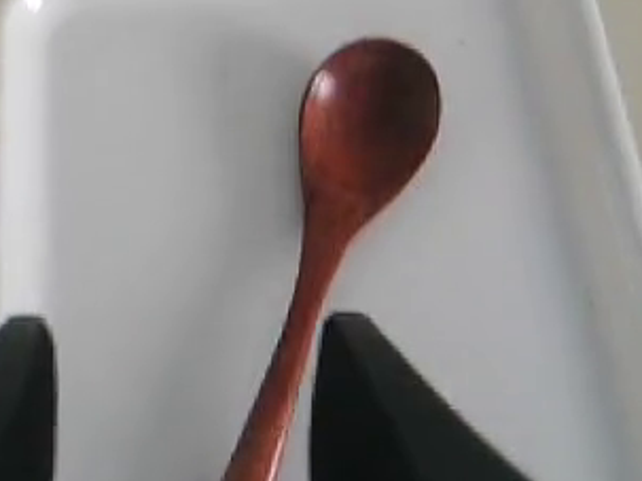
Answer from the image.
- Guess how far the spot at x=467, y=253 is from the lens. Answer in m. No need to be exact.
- roughly 0.32 m
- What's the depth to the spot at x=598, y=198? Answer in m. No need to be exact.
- roughly 0.33 m
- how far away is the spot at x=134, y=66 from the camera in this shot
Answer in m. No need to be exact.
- roughly 0.33 m
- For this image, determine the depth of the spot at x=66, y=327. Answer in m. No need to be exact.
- roughly 0.31 m
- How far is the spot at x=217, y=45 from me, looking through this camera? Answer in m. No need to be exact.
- roughly 0.34 m
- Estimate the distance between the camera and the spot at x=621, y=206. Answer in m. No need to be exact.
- roughly 0.33 m
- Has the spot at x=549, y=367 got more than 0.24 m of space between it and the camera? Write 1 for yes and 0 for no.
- 1
